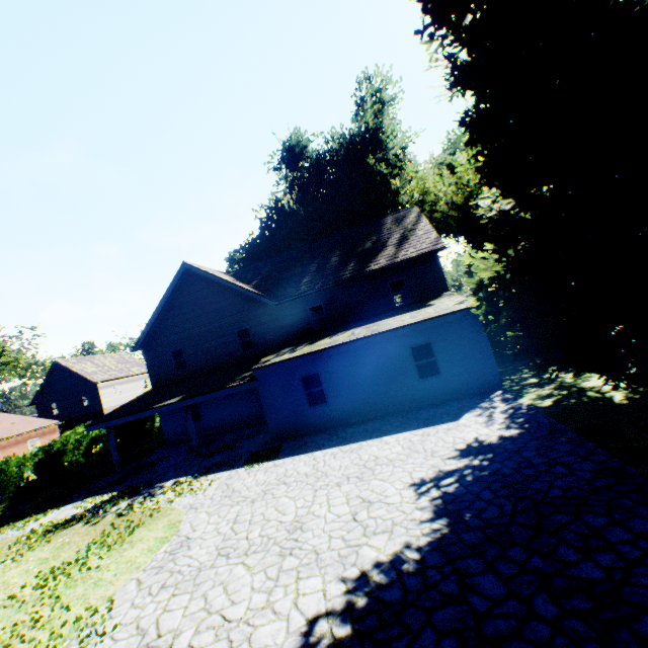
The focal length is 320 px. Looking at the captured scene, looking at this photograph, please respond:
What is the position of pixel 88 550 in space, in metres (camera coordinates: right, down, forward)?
(-6.40, 6.15, 8.80)

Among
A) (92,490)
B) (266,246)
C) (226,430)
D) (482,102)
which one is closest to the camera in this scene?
(482,102)

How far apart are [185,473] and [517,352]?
13.4 meters

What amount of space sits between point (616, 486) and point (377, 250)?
1665 cm

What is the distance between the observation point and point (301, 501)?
814 centimetres

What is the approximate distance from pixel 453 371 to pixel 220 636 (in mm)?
11314

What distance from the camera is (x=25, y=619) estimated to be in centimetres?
644

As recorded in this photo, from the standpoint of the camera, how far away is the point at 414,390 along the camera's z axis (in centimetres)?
1368

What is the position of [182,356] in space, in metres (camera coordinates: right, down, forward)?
(-9.60, 2.24, 22.03)

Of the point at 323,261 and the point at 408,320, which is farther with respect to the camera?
the point at 323,261

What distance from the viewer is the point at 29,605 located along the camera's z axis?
696 cm

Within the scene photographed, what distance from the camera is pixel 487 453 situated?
25.8 feet

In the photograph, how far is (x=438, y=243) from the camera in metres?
18.3

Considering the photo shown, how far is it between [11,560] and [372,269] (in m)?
18.3

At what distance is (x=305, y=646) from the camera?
163 inches

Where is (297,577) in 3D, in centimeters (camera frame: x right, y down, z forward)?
(-45, 427, 545)

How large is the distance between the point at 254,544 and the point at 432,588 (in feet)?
12.9

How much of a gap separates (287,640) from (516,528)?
377 centimetres

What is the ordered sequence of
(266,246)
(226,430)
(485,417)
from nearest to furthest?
1. (485,417)
2. (226,430)
3. (266,246)

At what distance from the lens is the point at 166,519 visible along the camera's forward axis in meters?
9.44

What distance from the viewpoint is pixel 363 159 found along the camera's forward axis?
104 feet

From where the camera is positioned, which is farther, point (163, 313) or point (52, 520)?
point (163, 313)

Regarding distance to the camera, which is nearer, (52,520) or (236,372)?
(52,520)
